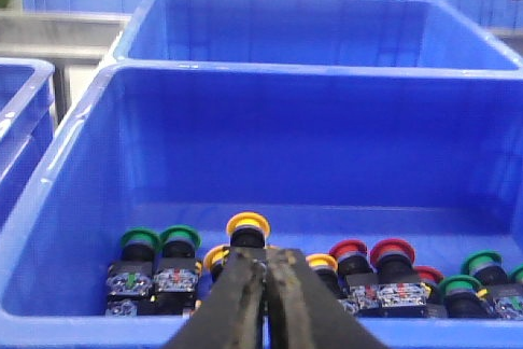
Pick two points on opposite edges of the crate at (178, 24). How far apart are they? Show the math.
True span ≈ 43.0 cm
Edges: (129, 23), (491, 35)
Span in the image = √((491 - 129)² + (35 - 23)²) = 362 px
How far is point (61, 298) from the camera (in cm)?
33.3
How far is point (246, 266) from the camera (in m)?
0.103
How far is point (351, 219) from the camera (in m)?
0.569
